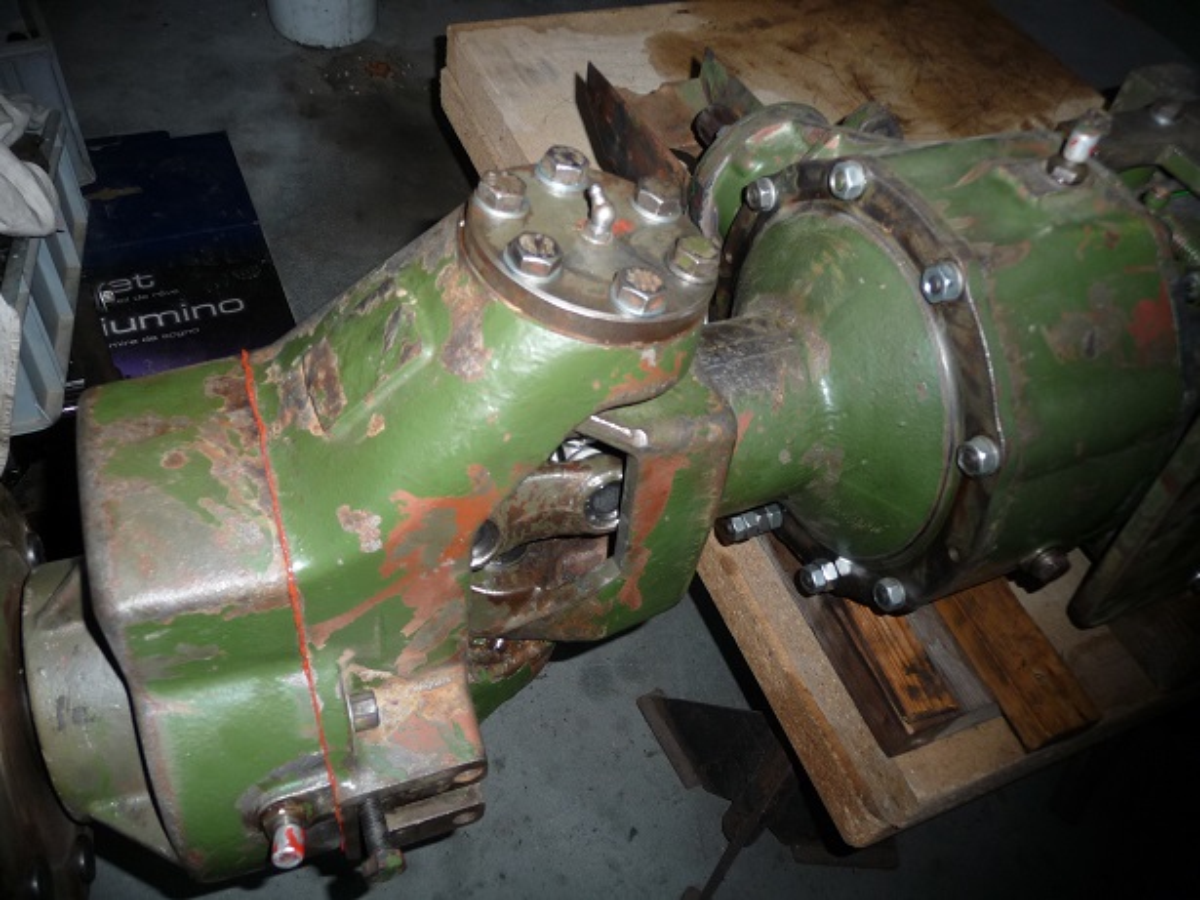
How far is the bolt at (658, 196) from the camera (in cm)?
41.5
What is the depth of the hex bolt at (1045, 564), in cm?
54.5
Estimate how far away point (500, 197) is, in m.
0.379
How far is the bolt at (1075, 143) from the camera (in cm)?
51.4
